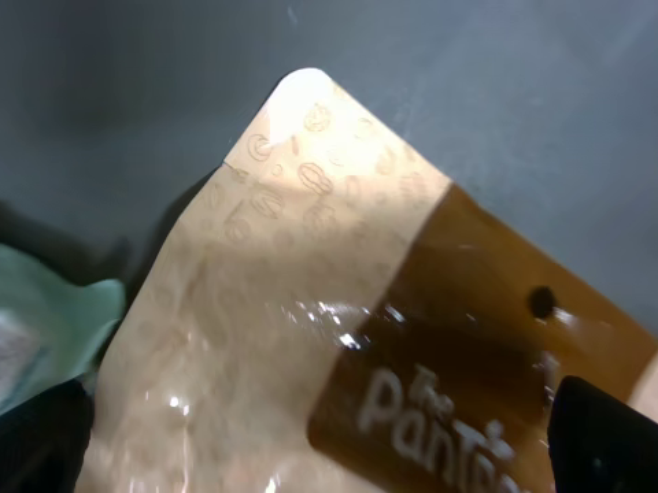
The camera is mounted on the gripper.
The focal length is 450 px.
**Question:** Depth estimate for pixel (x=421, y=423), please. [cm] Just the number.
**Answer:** 9.3

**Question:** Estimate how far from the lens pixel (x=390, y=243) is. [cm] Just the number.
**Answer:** 9.5

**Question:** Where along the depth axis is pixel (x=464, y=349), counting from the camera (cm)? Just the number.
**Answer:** 9.9

